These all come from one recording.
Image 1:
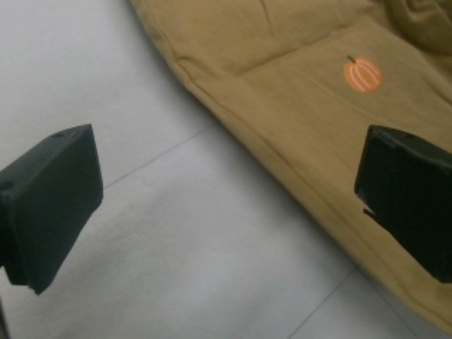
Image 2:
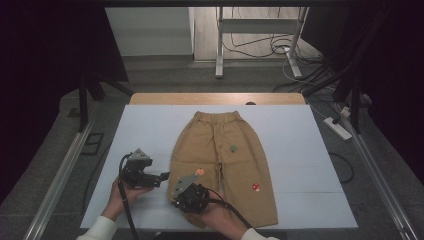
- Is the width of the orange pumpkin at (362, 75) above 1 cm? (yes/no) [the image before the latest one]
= yes
